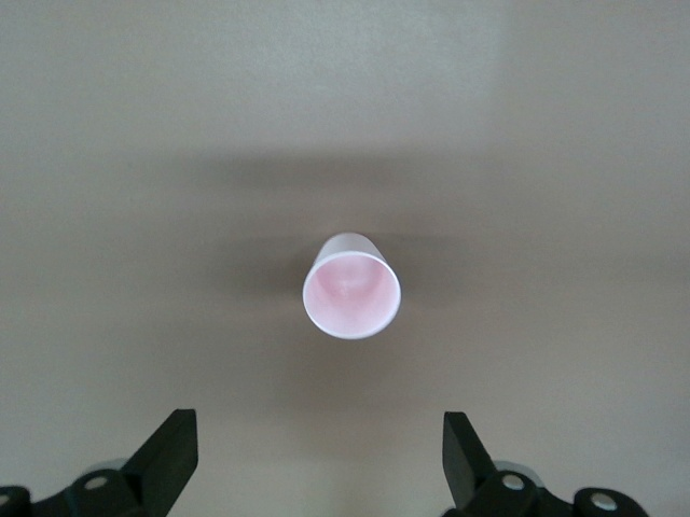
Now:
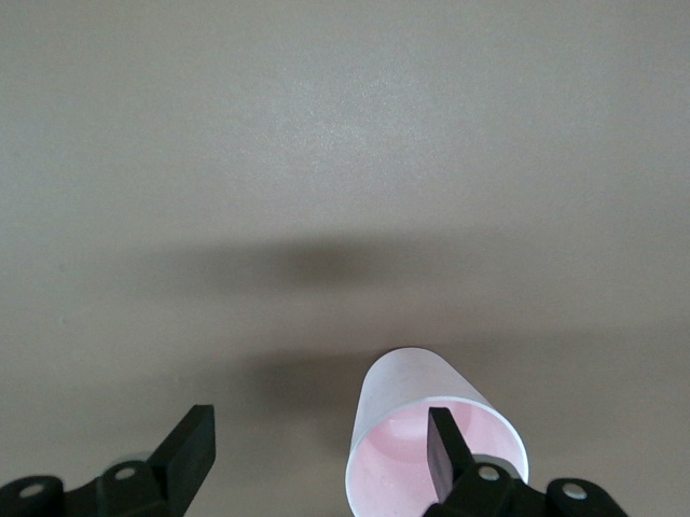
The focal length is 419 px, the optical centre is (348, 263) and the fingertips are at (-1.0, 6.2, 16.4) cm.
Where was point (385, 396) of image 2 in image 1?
[327, 250]
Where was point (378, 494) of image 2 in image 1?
[323, 310]
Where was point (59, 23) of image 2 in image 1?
out of view
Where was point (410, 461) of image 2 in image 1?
[342, 298]
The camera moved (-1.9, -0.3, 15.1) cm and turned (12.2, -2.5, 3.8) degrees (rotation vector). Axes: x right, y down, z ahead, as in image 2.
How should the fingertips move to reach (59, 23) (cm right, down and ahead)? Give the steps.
In image 1: out of view, so can't triangulate
Estimated depth ≈ 21.3 cm
Right of the camera = (x - centre x) · depth / focal length = (59 - 348) · 21.3 / 419 = -14.7 cm
Down from the camera = (y - centre y) · depth / focal length = (23 - 263) · 21.3 / 419 = -12.2 cm
From the fingertips = (right, down, depth) - fingertips = (-14.7, -12.2, 21.3) - (-1.0, 6.2, 16.4) = (-13.7, -18.4, 4.9) cm
Between the fingers? no
